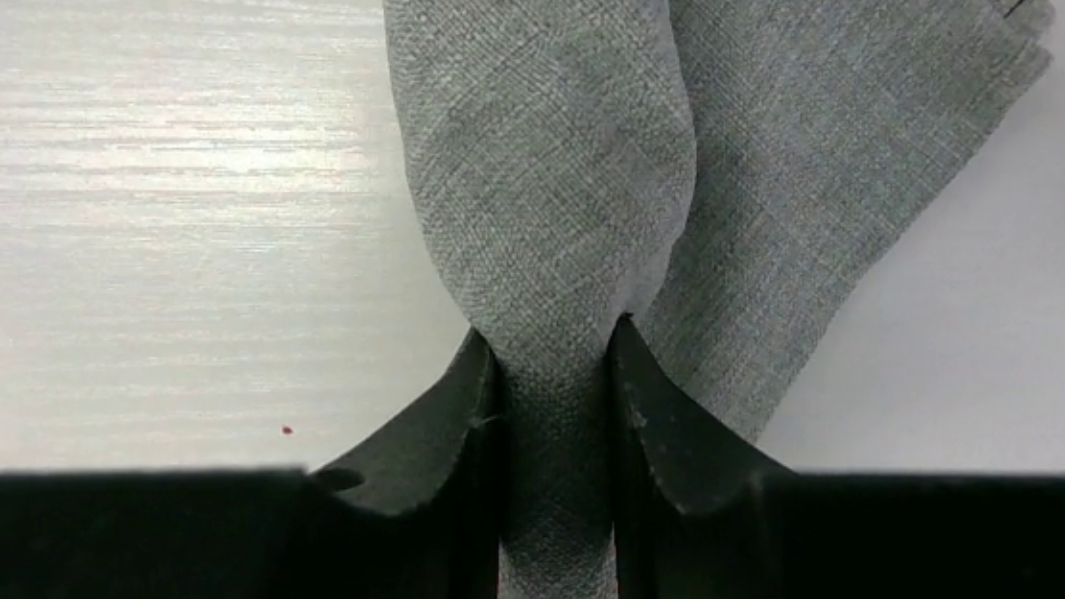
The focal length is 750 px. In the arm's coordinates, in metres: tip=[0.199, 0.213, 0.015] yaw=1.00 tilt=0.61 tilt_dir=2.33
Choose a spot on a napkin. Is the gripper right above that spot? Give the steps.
Napkin: pixel (549, 56)
Going straight down, the gripper lands at: (556, 337)
Gap right in the image: about -0.003 m
Gap up in the image: about 0.054 m
Image right, in the arm's axes = (cos(yaw), sin(yaw)) = (cos(1.00), sin(1.00)) = (0.540, 0.841)
Image up, in the arm's axes = (-sin(yaw), cos(yaw)) = (-0.841, 0.540)
Move = gap right * image right + gap up * image up = -0.003 * (0.540, 0.841) + 0.054 * (-0.841, 0.540) = (-0.047, 0.027) m
Goal = tip + move = (0.199, 0.213) + (-0.047, 0.027) = (0.152, 0.240) m
Distance to move = sqrt((-0.047)^2 + 0.027^2) = 0.054 m
Lined up (within 0.02 m)? 0.054 >= 0.02, so no
